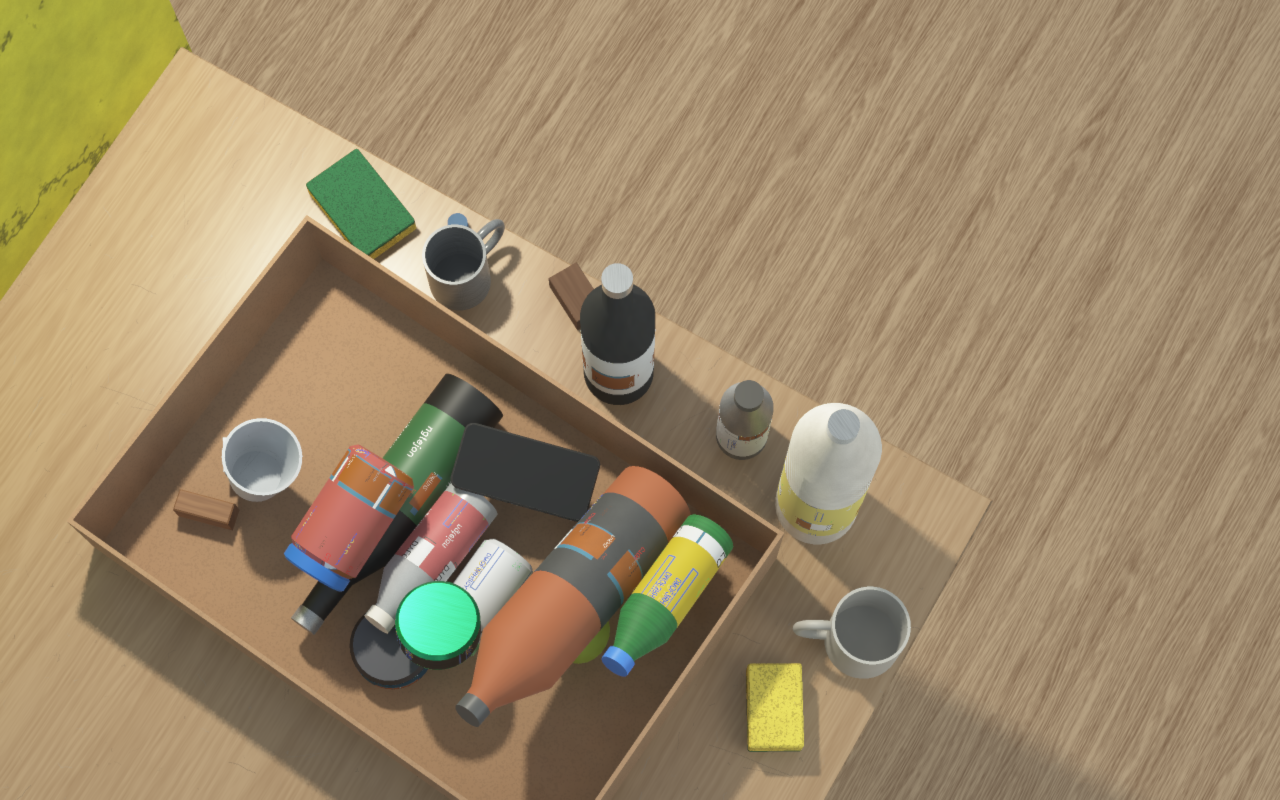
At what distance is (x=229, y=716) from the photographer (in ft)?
7.432

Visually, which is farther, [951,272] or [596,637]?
[951,272]

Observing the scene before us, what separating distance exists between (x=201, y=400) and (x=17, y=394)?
8.20 inches

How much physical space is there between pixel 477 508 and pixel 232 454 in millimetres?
260

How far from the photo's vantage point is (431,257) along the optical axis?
236.6cm

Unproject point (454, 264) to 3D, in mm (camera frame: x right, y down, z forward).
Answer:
(-203, -149, 2403)

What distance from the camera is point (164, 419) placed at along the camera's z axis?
2.263 m

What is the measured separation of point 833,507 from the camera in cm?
216.1

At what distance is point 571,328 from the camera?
2.387 meters

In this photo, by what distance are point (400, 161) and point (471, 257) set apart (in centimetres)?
93.3

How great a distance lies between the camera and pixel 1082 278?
3251 millimetres

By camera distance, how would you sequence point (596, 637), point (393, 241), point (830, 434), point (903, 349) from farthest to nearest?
point (903, 349), point (393, 241), point (596, 637), point (830, 434)

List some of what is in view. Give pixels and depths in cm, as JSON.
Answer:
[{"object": "bottle", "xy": [744, 420], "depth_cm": 222.9}]

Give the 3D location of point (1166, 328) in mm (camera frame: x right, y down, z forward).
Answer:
(776, -105, 3230)

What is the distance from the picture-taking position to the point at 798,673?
2.246 m

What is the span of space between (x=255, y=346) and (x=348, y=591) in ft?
0.957

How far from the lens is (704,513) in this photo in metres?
2.321

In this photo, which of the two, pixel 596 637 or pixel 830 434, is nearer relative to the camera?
pixel 830 434
